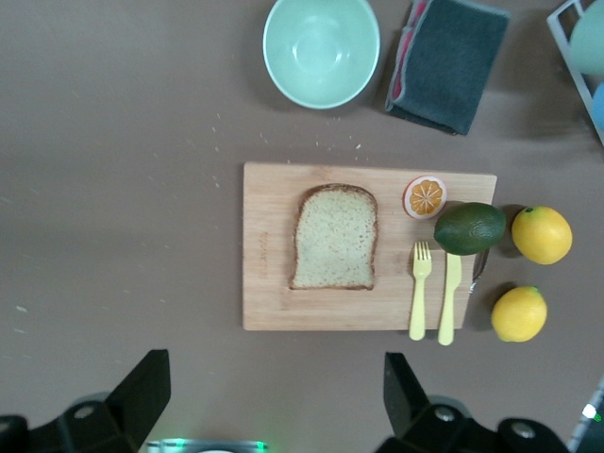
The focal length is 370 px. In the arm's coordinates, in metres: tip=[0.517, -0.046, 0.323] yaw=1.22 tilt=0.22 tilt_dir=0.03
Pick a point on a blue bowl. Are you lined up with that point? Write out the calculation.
Blue bowl: at (319, 42)
Where the gripper would land: (272, 198)
Gap right in the picture ~ 0.060 m
Gap up in the picture ~ 0.177 m
Picture right, in the arm's axes = (cos(yaw), sin(yaw)) = (cos(1.22), sin(1.22)) = (0.344, 0.939)
Picture up, in the arm's axes = (-sin(yaw), cos(yaw)) = (-0.939, 0.344)
Move = gap right * picture right + gap up * picture up = 0.060 * (0.344, 0.939) + 0.177 * (-0.939, 0.344) = (-0.146, 0.117) m
Goal = tip + move = (0.517, -0.046) + (-0.146, 0.117) = (0.371, 0.071) m
Distance to move = sqrt((-0.146)**2 + 0.117**2) = 0.187 m
Lined up (within 0.02 m)? 0.187 >= 0.02, so no
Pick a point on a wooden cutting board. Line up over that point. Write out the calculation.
Wooden cutting board: at (274, 186)
Where the gripper would land: (272, 198)
Gap right in the picture ~ 0.003 m
Gap up in the picture ~ 0.015 m
Picture right, in the arm's axes = (cos(yaw), sin(yaw)) = (cos(1.22), sin(1.22)) = (0.344, 0.939)
Picture up, in the arm's axes = (-sin(yaw), cos(yaw)) = (-0.939, 0.344)
Move = gap right * picture right + gap up * picture up = 0.003 * (0.344, 0.939) + 0.015 * (-0.939, 0.344) = (-0.013, 0.008) m
Goal = tip + move = (0.517, -0.046) + (-0.013, 0.008) = (0.504, -0.038) m
Distance to move = sqrt((-0.013)**2 + 0.008**2) = 0.015 m
Lined up before moving (within 0.02 m)? 0.015 < 0.02, so yes
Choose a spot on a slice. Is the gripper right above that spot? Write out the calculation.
Slice: at (336, 222)
Where the gripper would land: (272, 198)
Gap right in the picture ~ 0.080 m
Gap up in the picture ~ -0.032 m
Picture right, in the arm's axes = (cos(yaw), sin(yaw)) = (cos(1.22), sin(1.22)) = (0.344, 0.939)
Picture up, in the arm's axes = (-sin(yaw), cos(yaw)) = (-0.939, 0.344)
Move = gap right * picture right + gap up * picture up = 0.080 * (0.344, 0.939) + (-0.032) * (-0.939, 0.344) = (0.058, 0.064) m
Goal = tip + move = (0.517, -0.046) + (0.058, 0.064) = (0.575, 0.018) m
Distance to move = sqrt(0.058**2 + 0.064**2) = 0.086 m
Lined up (within 0.02 m)? 0.086 >= 0.02, so no
